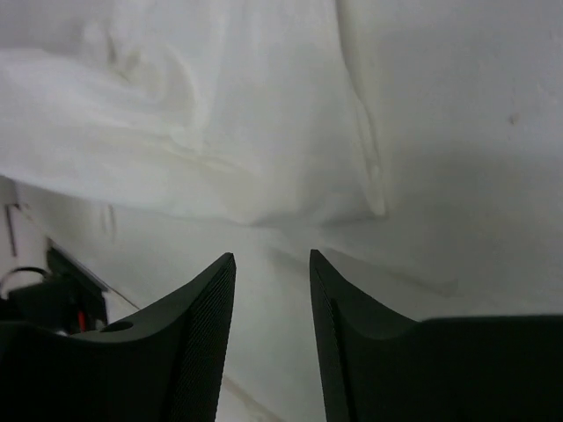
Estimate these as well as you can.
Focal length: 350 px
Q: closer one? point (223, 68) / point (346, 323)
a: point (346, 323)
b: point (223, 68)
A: a
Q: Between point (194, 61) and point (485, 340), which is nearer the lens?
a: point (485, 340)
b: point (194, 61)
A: a
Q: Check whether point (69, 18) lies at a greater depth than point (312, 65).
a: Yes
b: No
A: a
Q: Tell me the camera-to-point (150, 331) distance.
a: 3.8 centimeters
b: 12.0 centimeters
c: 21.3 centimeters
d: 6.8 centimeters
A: d
